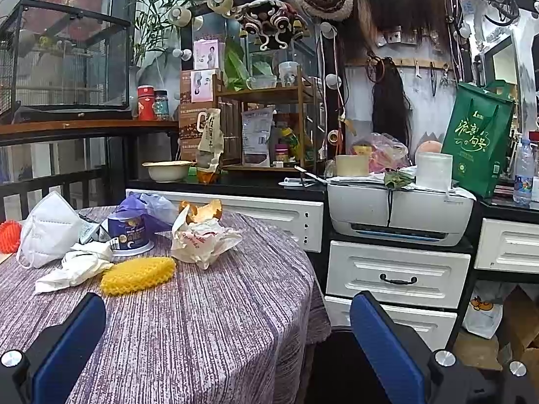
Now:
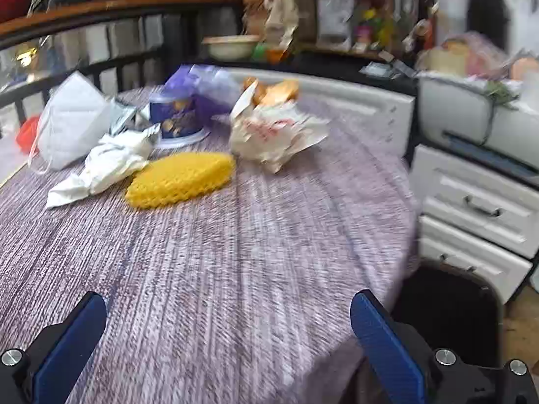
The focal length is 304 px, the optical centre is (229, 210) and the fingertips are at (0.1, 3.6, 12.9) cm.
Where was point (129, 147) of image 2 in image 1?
[96, 253]
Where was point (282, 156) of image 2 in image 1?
[209, 257]
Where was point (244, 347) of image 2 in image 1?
[192, 363]
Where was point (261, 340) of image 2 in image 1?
[203, 359]
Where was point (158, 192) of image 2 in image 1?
[124, 284]
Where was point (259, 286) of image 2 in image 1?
[199, 333]
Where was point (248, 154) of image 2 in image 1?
[185, 258]
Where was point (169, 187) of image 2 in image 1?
[131, 280]
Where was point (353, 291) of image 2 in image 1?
[259, 331]
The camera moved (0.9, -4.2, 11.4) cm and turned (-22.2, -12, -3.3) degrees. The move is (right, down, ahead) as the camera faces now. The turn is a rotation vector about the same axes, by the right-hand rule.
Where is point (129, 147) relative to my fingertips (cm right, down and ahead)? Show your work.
In image 1: (96, 253)
Lens distortion: too large to triangulate
Depth by eye ≈ 32.5 cm
Right of the camera ≈ -11.4 cm
Down from the camera ≈ -7.2 cm
From the fingertips = (right, down, depth) - fingertips = (-11.4, -7.2, 32.5) - (0.1, 3.6, 12.9) = (-11.5, -10.8, 19.6) cm
Between the fingers? no
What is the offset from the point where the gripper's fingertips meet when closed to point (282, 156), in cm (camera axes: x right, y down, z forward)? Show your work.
In image 1: (209, 257)
Lens distortion: too large to triangulate
Depth by eye ≈ 29.1 cm
Right of the camera ≈ 5.2 cm
Down from the camera ≈ -5.3 cm
From the fingertips = (right, down, depth) - fingertips = (5.2, -5.3, 29.1) - (0.1, 3.6, 12.9) = (5.1, -8.9, 16.2) cm
Between the fingers? no
